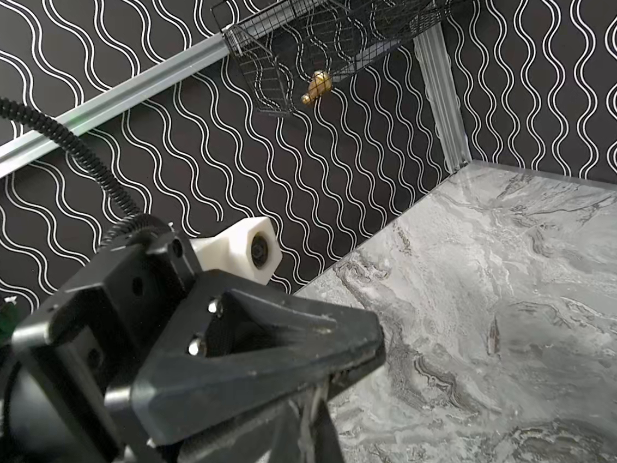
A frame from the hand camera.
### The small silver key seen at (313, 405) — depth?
0.090 m

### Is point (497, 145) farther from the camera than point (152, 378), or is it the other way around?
point (497, 145)

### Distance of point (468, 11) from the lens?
0.610 m

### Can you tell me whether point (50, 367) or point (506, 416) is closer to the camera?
point (50, 367)

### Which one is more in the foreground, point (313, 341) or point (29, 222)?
point (313, 341)

